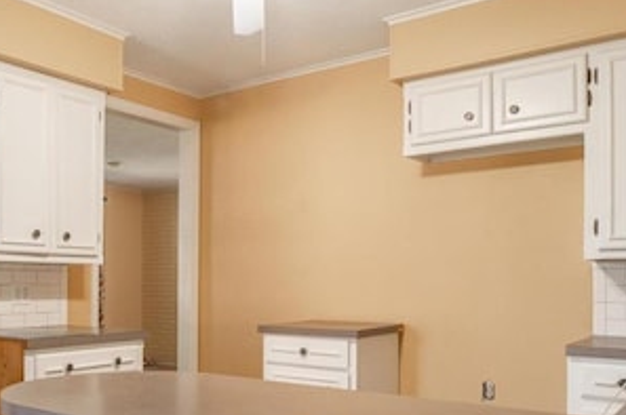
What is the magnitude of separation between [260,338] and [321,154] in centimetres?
124

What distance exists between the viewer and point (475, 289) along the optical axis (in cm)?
381

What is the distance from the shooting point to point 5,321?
3.37m

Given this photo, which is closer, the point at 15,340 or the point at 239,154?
the point at 15,340

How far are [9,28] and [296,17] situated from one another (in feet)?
4.66

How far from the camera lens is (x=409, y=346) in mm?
3923

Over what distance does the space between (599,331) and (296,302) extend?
1676 mm

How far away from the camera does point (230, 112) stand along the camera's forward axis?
4.76 meters

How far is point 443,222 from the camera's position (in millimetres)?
3934

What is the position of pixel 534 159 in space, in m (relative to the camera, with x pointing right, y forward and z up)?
(1.06, 3.74, 0.22)

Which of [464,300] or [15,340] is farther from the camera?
[464,300]

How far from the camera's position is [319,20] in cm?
369

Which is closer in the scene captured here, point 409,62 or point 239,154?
point 409,62

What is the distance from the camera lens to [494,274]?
378 cm

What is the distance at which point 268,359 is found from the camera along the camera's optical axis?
3.63m

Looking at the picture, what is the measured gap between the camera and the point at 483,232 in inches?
150

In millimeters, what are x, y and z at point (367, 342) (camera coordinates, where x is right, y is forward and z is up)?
(270, 3586, -702)

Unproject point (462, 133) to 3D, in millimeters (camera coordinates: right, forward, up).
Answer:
(689, 3569, 337)

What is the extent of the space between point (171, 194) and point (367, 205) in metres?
4.84

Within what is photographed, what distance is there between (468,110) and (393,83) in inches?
22.4

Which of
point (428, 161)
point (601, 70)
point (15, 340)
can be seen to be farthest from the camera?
point (428, 161)

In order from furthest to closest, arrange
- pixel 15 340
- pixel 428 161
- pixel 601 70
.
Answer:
pixel 428 161 > pixel 601 70 > pixel 15 340

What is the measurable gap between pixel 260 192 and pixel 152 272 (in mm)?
4358
